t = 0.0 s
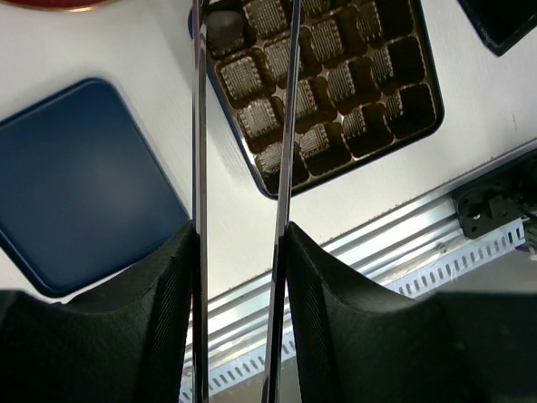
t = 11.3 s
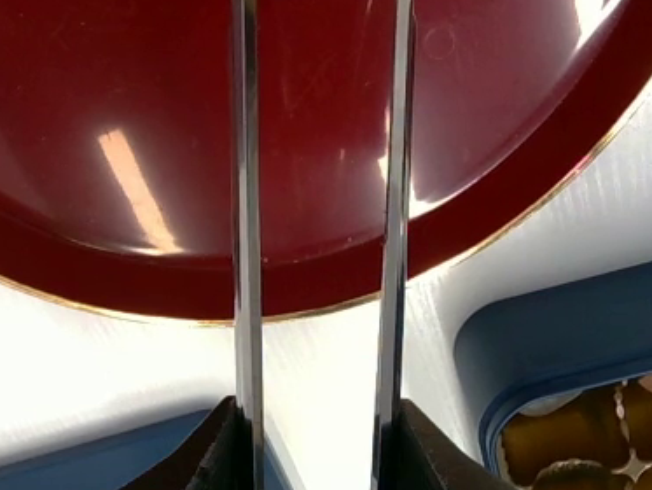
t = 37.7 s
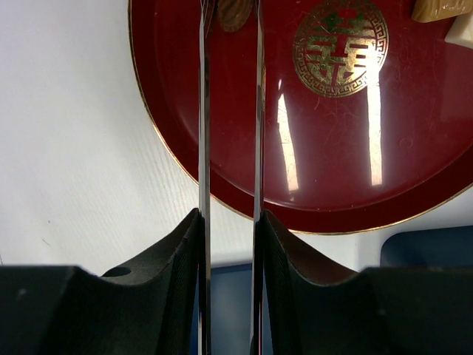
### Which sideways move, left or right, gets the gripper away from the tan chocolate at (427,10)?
Left

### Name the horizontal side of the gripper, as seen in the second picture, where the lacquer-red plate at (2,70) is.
Left

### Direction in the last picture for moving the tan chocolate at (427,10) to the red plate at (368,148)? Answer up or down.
Down

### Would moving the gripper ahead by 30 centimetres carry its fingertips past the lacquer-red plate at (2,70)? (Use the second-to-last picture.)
Yes

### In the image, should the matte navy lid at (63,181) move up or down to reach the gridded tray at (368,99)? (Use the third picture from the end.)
Up

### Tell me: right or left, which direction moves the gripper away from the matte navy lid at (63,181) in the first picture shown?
Right

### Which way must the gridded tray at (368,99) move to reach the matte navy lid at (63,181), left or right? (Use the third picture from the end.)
Left

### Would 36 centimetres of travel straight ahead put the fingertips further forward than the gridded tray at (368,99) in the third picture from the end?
Yes

